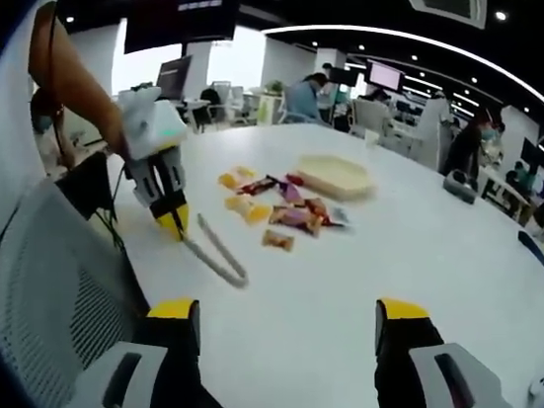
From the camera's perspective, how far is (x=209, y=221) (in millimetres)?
331

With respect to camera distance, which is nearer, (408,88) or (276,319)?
(276,319)

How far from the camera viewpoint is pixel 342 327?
0.637ft

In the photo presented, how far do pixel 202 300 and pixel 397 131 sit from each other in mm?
2796

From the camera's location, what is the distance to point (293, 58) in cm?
490.4

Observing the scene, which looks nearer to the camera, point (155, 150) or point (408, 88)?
point (155, 150)

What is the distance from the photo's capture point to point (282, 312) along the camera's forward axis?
0.210m

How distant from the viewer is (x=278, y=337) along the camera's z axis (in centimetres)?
18.3

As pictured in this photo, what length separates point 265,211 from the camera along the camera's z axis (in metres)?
0.360

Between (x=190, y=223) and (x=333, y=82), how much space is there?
3.972 meters

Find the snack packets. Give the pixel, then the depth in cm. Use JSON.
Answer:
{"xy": [284, 212], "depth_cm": 34.4}

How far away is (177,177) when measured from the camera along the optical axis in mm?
272

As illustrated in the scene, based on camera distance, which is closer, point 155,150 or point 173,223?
point 155,150

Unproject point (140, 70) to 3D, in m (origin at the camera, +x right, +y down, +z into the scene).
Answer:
(-2.563, -2.511, 2.783)

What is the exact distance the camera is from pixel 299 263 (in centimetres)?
27.7

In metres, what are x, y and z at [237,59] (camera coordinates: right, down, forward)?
(-0.904, -3.473, 4.135)

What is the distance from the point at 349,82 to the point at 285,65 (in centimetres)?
256.4

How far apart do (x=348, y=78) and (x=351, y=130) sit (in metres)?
1.783

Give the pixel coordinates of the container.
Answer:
[333,176]
